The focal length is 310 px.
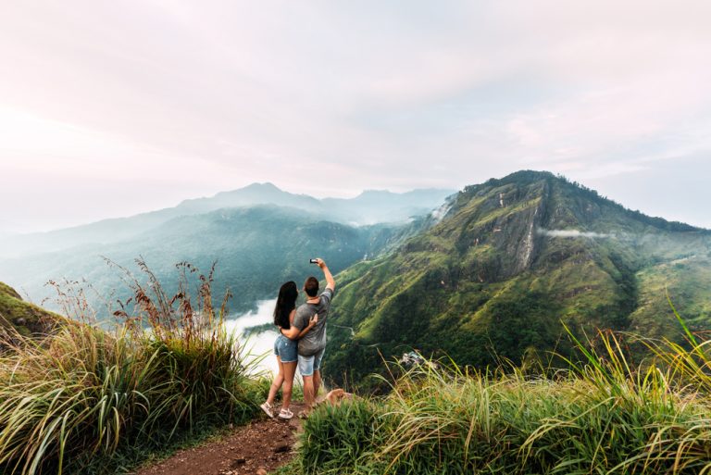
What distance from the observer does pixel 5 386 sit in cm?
357

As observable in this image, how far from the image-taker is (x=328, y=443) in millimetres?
3289

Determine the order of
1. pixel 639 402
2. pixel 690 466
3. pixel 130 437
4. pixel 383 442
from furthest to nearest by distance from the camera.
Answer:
pixel 130 437 → pixel 383 442 → pixel 639 402 → pixel 690 466

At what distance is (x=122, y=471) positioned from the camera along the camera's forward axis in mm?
3514

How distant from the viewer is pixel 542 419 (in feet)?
8.00

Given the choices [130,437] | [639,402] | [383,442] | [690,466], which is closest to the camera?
[690,466]

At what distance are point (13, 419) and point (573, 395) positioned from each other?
5.39 meters

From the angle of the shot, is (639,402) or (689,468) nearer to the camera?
(689,468)

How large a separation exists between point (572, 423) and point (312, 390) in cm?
364

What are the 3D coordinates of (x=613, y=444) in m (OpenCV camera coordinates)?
(1.88, 1.51, 2.26)

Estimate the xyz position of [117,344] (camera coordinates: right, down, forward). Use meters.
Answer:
(-3.11, 1.40, 4.05)

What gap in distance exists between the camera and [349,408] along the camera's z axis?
11.5 ft

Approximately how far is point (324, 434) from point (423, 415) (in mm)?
1163

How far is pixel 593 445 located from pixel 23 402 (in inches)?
203

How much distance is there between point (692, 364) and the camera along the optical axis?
266 centimetres

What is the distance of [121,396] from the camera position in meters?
3.79

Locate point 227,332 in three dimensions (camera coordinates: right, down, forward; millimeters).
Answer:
(-2082, 1549, 5043)

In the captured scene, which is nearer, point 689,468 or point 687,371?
point 689,468

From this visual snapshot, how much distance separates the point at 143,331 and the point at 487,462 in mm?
4618

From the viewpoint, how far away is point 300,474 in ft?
10.8

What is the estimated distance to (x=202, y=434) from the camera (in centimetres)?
420

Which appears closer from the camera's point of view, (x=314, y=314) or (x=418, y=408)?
(x=418, y=408)

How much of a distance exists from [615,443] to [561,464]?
441 millimetres
